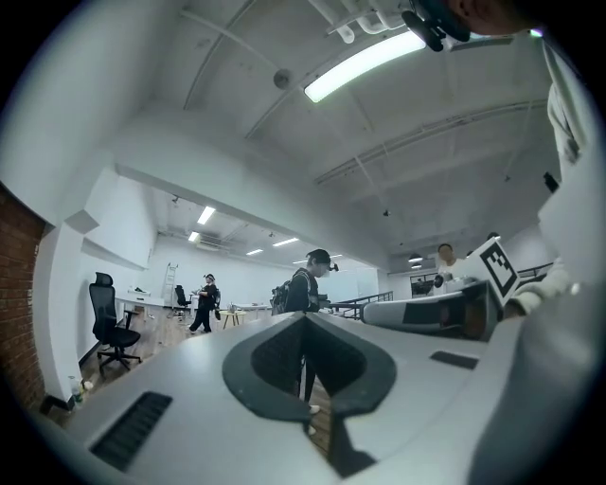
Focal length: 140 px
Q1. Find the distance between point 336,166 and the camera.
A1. 2.52 m

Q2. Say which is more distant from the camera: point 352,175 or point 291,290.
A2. point 352,175

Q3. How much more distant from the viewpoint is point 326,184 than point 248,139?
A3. 1.32 m

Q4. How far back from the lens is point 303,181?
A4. 2.62 m

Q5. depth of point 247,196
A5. 1.70 m

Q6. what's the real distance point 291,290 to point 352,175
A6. 2.79 m

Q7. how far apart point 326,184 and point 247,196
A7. 2.01 m

